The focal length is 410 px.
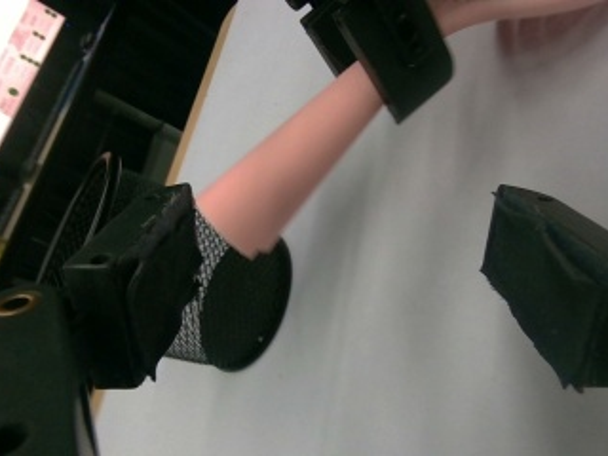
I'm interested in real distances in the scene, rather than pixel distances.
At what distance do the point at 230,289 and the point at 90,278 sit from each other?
0.459ft

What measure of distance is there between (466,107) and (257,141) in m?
0.175

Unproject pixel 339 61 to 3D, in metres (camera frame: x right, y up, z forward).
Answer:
(0.012, 0.059, 0.145)

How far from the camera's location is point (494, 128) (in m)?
0.157

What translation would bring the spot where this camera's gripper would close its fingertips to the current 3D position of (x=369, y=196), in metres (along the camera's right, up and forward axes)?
(0.024, 0.010, 0.089)

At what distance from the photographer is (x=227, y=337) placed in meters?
0.216

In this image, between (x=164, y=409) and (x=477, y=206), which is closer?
(x=477, y=206)

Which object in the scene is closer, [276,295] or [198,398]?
[276,295]

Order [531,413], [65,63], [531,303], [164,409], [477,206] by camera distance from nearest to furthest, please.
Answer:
1. [531,303]
2. [531,413]
3. [477,206]
4. [164,409]
5. [65,63]

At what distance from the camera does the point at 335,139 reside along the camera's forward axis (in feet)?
0.434

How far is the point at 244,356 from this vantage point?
21.8 centimetres

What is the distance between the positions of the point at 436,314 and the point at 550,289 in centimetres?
7.5

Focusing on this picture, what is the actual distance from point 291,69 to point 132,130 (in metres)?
1.663

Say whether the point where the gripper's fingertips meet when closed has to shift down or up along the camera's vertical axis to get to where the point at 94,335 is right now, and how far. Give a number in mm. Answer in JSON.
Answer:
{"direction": "down", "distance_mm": 23}

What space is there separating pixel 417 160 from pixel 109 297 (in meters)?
0.146

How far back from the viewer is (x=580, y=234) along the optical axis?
71 mm

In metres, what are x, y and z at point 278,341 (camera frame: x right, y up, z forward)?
(-0.013, -0.057, 0.209)

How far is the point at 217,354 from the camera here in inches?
8.75

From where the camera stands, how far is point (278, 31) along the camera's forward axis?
0.361 m

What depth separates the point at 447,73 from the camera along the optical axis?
123mm

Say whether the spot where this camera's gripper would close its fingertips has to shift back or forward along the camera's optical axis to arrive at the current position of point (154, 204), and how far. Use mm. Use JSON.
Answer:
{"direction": "back", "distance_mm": 18}

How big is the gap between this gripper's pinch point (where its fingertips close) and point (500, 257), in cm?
4.1

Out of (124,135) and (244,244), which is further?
(124,135)

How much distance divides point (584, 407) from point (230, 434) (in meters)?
0.165

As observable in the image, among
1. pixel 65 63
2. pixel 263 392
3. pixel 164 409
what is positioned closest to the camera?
pixel 263 392

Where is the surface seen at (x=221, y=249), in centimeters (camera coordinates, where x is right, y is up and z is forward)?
(-4.0, -1.1, 20.0)

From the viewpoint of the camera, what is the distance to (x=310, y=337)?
19.3 centimetres
